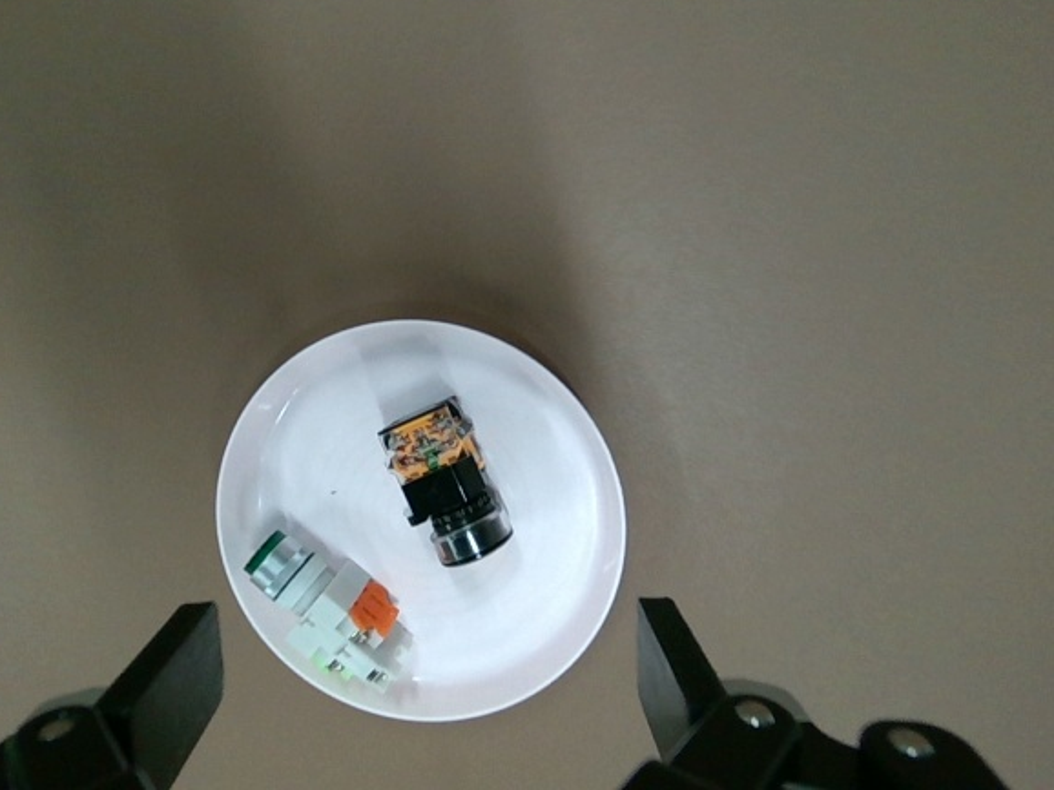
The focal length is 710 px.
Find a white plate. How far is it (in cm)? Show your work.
Pixel: (500, 624)
Edges: (217, 520), (624, 520)
Span in pixels = 624 - 217 = 407 px
True span: about 18.3 cm
Distance from the camera = focal length * true span / span in pixels = 710 * 18.3 / 407 = 31.9 cm
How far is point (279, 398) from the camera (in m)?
0.318
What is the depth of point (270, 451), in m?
0.326
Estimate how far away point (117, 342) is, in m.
0.336
